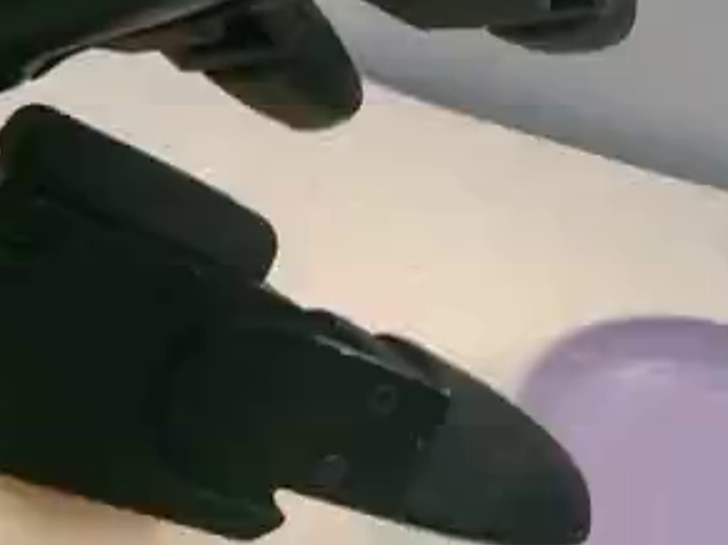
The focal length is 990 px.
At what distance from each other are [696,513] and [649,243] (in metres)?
0.179

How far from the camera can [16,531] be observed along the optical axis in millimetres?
259

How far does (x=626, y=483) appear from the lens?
0.320 meters

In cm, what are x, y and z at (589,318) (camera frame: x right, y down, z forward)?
(9.3, 1.9, 40.3)

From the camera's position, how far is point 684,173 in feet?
1.845

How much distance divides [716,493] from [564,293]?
116mm

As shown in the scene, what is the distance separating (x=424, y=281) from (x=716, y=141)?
0.244 m

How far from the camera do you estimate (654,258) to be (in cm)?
45.6

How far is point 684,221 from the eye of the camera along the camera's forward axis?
1.613ft

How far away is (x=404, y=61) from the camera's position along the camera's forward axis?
56.0 centimetres

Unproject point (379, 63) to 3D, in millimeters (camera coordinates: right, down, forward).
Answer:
(9, -121, 562)

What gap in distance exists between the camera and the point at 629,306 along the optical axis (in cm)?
41.7

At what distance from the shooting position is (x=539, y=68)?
0.545m

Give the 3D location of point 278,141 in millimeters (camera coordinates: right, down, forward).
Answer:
(-39, -62, 464)

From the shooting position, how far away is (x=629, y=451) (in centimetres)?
33.3
